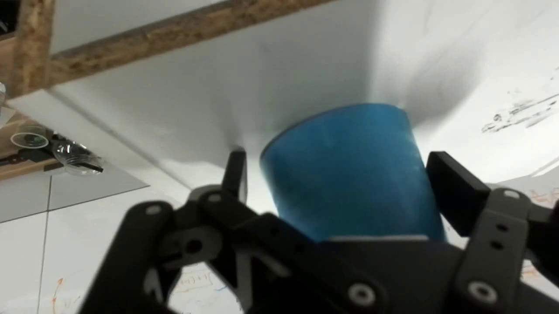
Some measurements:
What distance is the spot at pixel [481, 261] from the camera at? No need to be exact.
Answer:
0.08 m
What distance separates the spot at pixel [116, 270] from the camera? No need to be exact.
Answer:
0.08 m
camera to the spot at pixel [215, 115] distance pls
No need to be exact.
Answer:
0.13 m
The spot at pixel [215, 115] and the spot at pixel [116, 270]: distance? No need to be exact.
Answer:
0.07 m
